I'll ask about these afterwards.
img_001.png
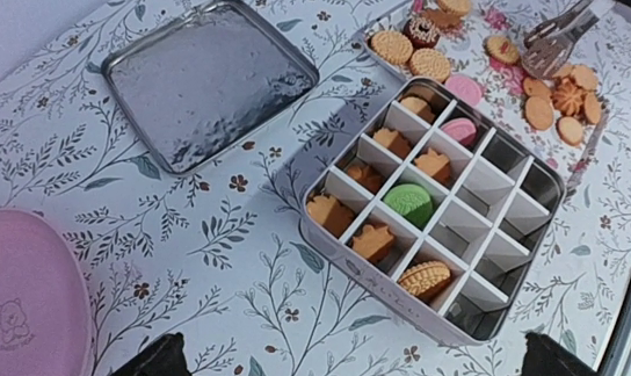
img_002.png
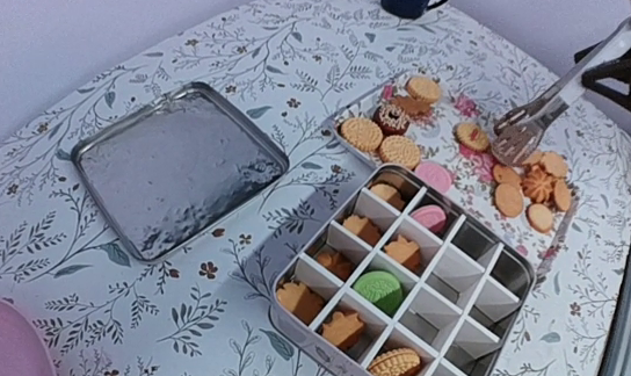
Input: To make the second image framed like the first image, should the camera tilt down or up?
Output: Down.
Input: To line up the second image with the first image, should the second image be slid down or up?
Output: Up.
